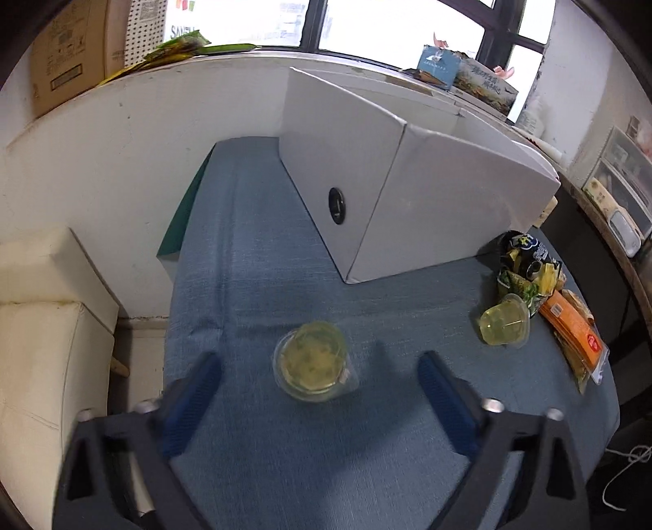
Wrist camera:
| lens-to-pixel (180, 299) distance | 6.1in |
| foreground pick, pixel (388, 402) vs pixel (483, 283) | Pixel (388, 402) |
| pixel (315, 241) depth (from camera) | 8.1in |
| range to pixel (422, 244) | 6.9in |
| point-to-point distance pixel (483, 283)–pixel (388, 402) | 6.4in |
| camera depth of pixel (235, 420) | 4.6in |
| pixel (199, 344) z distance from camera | 5.5in |
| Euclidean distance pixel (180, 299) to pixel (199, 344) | 1.6in |
